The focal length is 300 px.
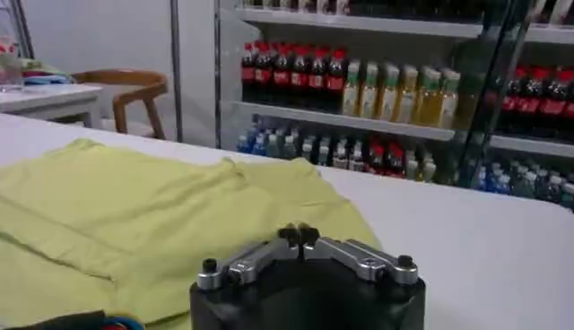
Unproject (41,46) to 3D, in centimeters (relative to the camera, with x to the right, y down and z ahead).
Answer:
(-181.8, -90.9, 214.8)

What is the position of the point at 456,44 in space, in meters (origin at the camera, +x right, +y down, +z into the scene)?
(0.709, -0.538, 1.253)

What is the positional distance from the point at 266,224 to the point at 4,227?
26.6cm

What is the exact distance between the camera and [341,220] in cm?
35.5

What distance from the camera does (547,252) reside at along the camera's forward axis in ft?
1.082

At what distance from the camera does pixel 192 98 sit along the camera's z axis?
196.6 centimetres

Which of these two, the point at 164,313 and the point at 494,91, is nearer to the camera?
the point at 164,313

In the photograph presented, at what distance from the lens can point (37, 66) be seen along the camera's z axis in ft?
3.348

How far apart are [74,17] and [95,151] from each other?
6.974ft

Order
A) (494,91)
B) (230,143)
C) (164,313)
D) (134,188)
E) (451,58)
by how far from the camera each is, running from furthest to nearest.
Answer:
(230,143) > (451,58) > (494,91) > (134,188) > (164,313)

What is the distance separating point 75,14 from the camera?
6.511 ft

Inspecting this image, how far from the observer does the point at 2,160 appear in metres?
0.438

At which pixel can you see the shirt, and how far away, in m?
(134, 215), 0.335 m

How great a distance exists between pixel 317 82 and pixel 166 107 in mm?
1299

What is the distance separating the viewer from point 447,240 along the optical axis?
33.5 centimetres

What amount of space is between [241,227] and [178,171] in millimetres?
177

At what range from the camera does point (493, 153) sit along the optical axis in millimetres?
1254

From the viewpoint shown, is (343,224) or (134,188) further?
(134,188)
